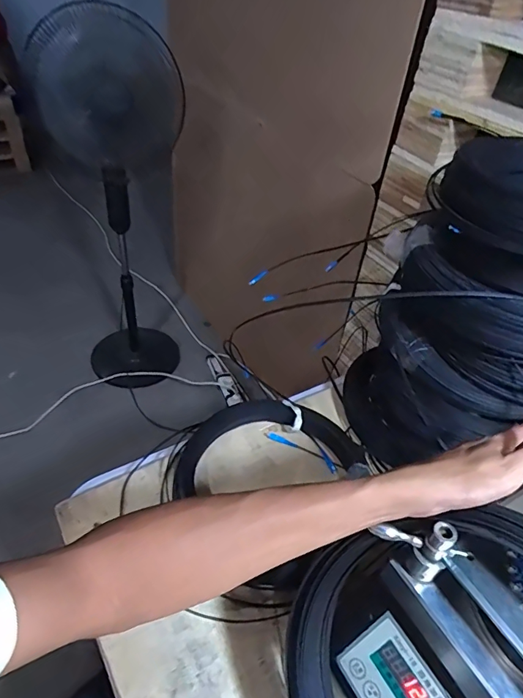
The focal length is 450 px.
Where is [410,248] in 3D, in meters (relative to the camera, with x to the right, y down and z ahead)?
(0.221, -0.147, 0.674)

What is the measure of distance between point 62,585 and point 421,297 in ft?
1.62

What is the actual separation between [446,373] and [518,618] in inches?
13.93

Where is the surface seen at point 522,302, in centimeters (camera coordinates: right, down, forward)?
(31.7, -5.5, 54.7)

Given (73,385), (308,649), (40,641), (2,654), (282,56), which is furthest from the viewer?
(73,385)

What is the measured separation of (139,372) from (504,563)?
1.73 m

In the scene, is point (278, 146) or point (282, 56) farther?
point (278, 146)

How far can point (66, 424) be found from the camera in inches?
69.24

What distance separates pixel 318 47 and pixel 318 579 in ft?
5.13

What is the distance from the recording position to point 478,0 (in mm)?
841

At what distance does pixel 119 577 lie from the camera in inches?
11.99

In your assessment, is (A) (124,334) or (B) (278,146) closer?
(B) (278,146)

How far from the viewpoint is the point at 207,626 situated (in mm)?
555

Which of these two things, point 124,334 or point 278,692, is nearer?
point 278,692

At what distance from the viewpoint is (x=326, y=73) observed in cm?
159.4

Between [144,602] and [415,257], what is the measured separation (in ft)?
1.82

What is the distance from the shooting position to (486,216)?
56.8 cm

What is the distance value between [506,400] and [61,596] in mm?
571

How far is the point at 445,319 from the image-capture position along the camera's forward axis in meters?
0.58

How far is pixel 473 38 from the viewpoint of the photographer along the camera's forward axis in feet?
2.78

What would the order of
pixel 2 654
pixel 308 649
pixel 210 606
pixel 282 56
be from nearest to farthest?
pixel 2 654 < pixel 308 649 < pixel 210 606 < pixel 282 56

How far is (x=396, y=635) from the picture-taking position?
410 mm

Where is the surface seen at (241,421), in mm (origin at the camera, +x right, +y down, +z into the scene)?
(-33, 126, 776)
